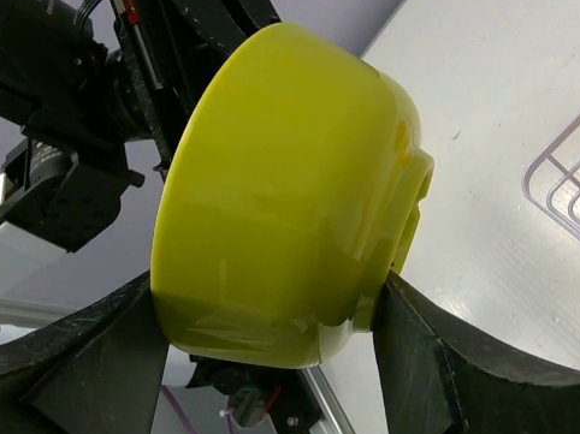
* **the bowl @ (279, 196) depth:** 11.2 centimetres
* **depth difference (pixel (514, 316) farther than pixel (24, 177)):** 13.8 centimetres
* **pixel (82, 267) z-depth:** 79.0 centimetres
* **pixel (74, 83) depth estimate:** 25.0 centimetres
